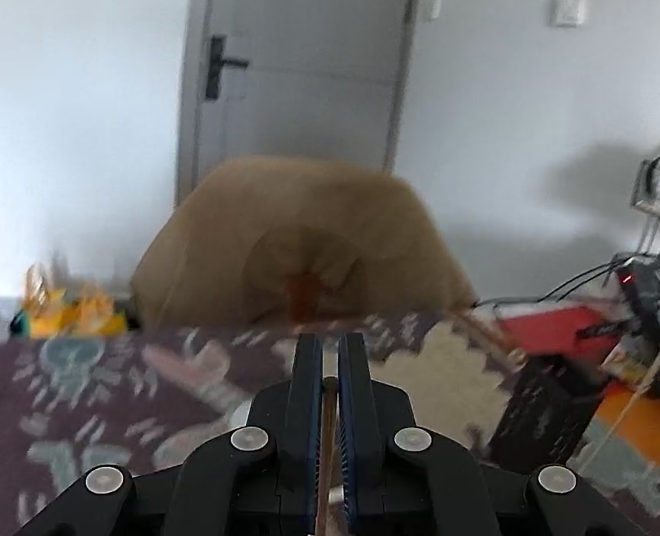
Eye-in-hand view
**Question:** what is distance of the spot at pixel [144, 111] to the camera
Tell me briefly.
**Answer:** The spot at pixel [144, 111] sits about 1.51 m away.

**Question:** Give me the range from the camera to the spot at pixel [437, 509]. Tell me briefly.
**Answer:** That's 0.07 m.

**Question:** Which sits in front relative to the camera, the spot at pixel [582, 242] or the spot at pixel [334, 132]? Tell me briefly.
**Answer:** It looks like the spot at pixel [582, 242] is nearer.

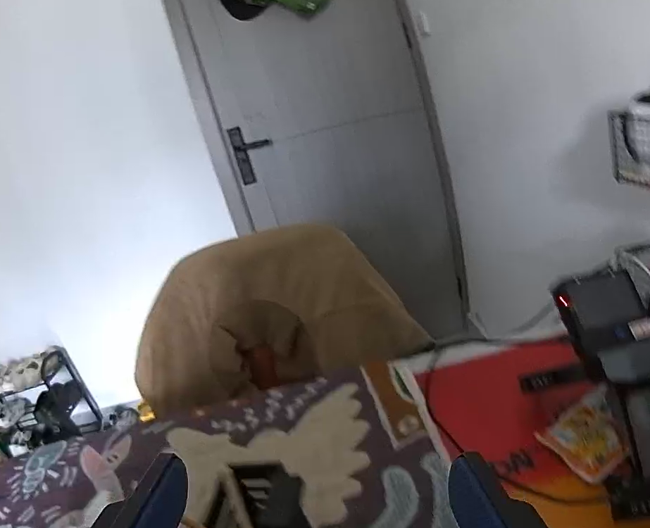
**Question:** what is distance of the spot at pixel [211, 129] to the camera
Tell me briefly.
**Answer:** The spot at pixel [211, 129] sits about 1.61 m away.

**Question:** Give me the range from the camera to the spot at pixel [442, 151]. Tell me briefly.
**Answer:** That's 1.69 m.

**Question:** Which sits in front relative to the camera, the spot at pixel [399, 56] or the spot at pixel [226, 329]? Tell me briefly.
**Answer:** It looks like the spot at pixel [226, 329] is nearer.

